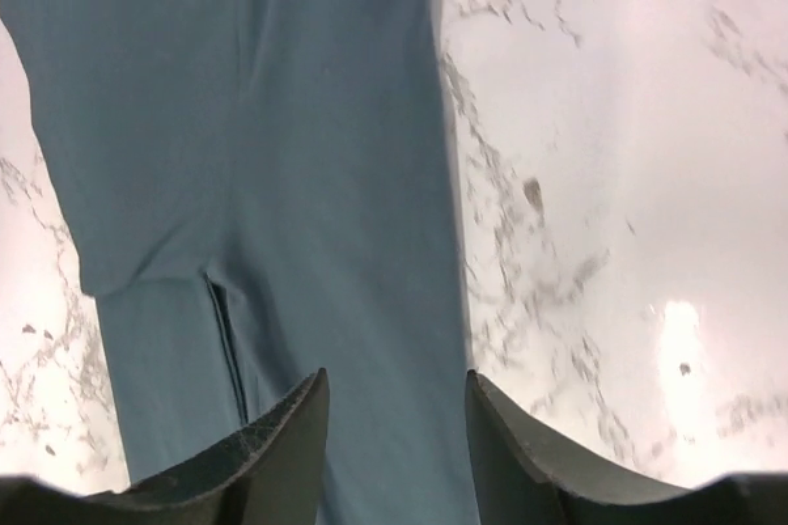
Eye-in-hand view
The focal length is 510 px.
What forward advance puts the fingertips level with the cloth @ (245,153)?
Something like 0.159 m.
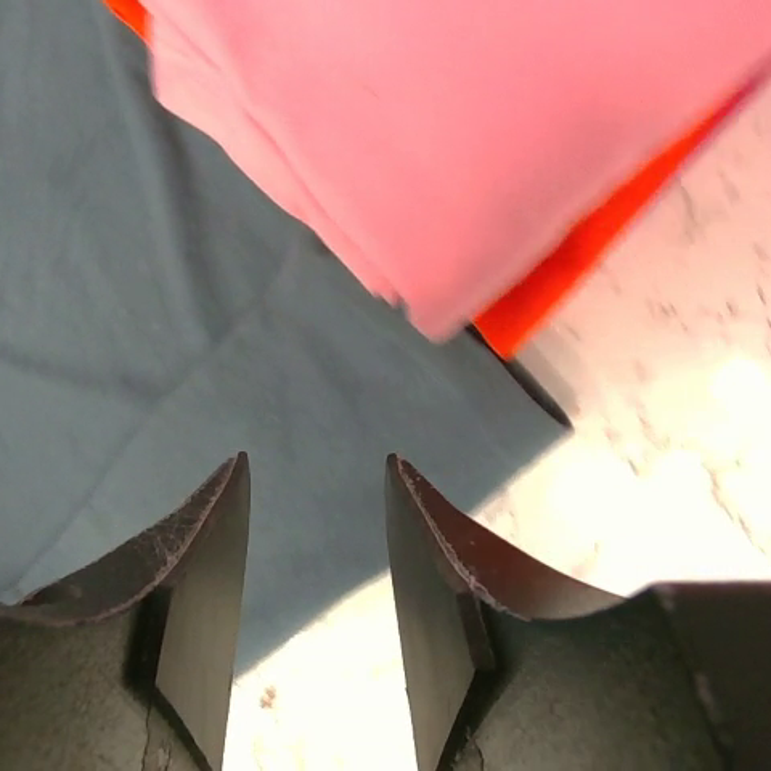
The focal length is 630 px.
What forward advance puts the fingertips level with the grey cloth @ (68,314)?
Something like 0.150 m.
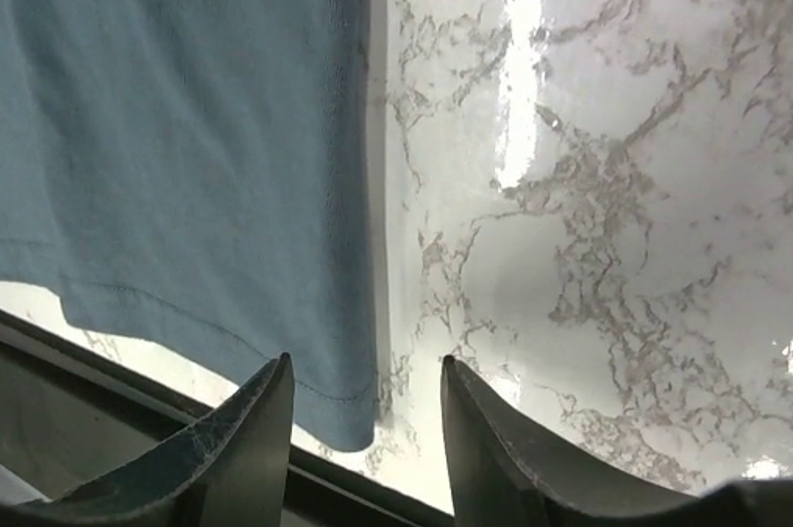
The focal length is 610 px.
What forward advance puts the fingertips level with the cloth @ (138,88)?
Something like 0.091 m.
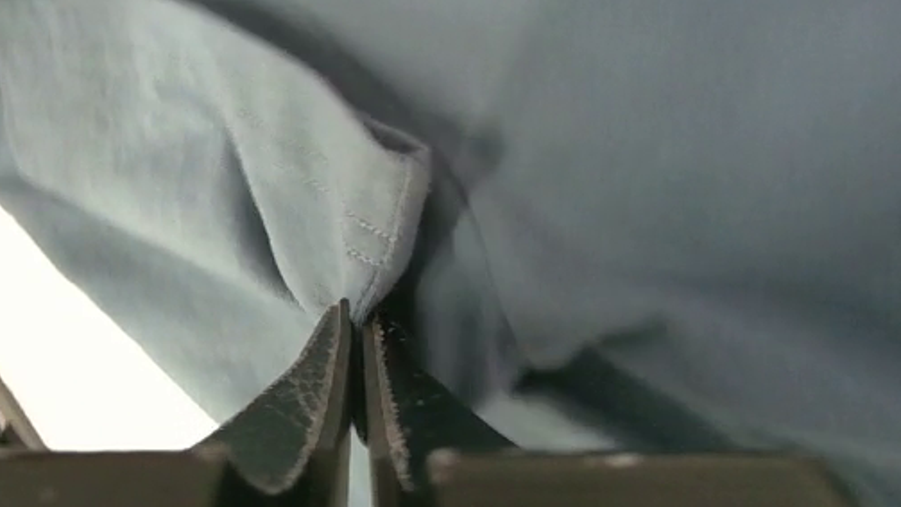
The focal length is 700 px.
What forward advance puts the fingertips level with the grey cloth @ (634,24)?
Something like 0.020 m.
